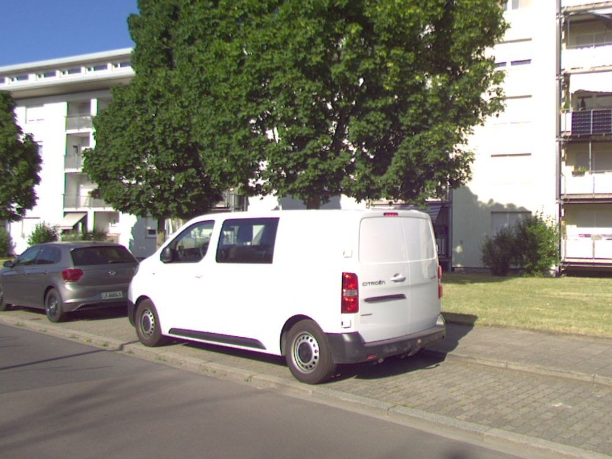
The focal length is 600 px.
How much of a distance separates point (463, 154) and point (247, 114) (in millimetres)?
5475

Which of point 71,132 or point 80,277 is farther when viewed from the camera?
point 71,132

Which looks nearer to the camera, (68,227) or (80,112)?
(68,227)

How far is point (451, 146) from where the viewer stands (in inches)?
520

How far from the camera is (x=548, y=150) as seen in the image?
2768cm

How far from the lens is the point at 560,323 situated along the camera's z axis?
889cm

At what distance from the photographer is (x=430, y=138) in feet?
43.8

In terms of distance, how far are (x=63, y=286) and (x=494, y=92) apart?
1077 cm

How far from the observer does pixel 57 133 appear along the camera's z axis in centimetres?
4604

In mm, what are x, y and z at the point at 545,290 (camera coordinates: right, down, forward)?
(6403, 1602, 15561)

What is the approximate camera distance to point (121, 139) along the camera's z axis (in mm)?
23038

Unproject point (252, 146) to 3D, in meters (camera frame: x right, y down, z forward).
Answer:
(-1.21, -1.88, 14.24)

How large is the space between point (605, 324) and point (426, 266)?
3.87m

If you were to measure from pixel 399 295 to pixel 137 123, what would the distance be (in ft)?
60.2

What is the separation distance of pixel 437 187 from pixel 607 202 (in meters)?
14.7

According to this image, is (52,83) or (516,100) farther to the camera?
(52,83)

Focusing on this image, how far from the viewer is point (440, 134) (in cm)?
1312

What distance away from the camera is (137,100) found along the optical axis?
22.8 meters

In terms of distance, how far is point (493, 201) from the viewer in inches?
1138

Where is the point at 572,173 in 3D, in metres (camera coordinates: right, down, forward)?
(12.67, -2.57, 27.40)

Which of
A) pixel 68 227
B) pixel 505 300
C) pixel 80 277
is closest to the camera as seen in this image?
pixel 80 277

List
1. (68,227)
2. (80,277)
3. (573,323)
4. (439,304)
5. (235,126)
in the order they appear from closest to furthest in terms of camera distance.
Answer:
(439,304) → (573,323) → (80,277) → (235,126) → (68,227)

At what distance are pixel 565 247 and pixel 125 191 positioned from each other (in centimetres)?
1829
